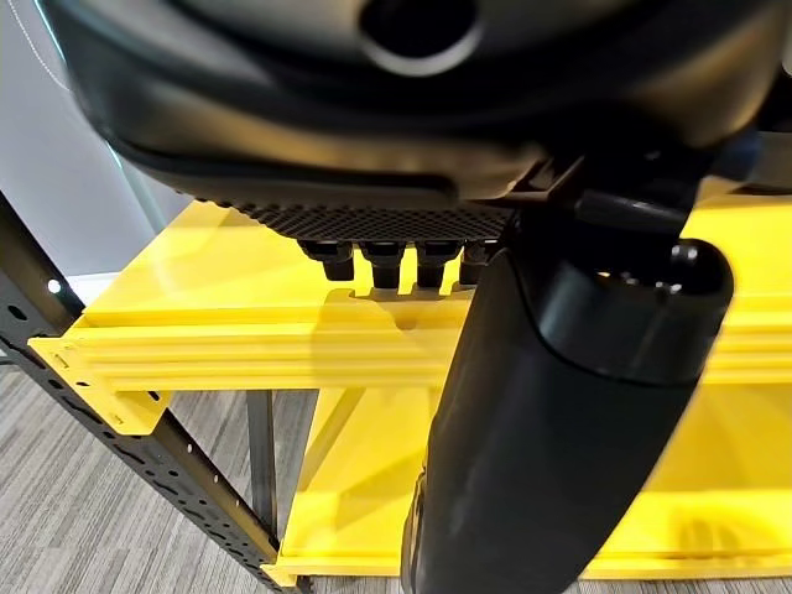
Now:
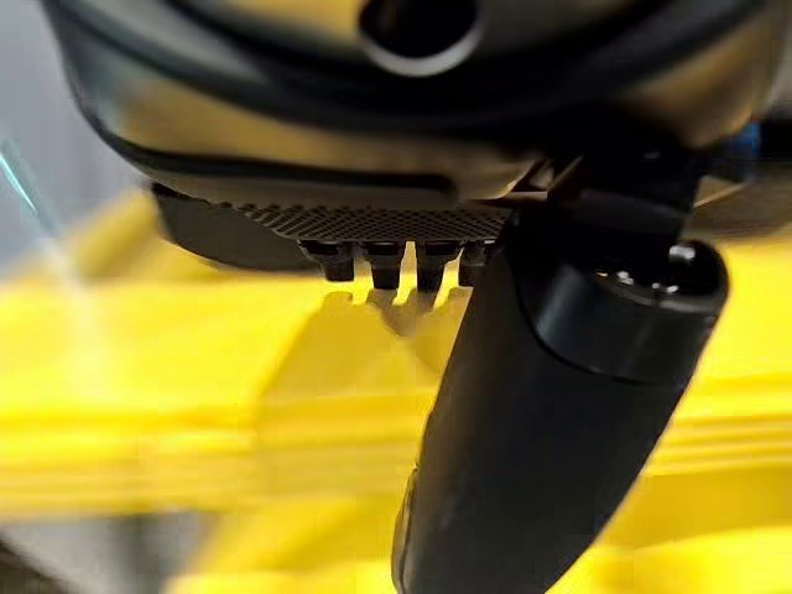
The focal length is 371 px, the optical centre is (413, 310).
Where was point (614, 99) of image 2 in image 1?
on the gripper
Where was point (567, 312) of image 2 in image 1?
on the gripper
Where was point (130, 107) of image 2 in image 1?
on the gripper
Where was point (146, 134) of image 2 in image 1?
on the gripper
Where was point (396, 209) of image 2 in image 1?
on the gripper
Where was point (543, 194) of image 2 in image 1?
on the gripper
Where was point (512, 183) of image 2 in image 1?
on the gripper
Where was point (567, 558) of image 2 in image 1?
on the gripper
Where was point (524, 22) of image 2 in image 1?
on the gripper
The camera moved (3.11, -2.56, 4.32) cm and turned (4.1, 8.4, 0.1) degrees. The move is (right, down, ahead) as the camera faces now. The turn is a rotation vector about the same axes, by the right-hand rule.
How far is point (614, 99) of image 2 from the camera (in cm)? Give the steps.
In image 1: it moves with the camera, so can't triangulate
Depth: about 5.1 cm
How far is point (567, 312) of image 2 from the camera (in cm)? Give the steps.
In image 1: it moves with the camera, so can't triangulate
Depth: about 6.1 cm
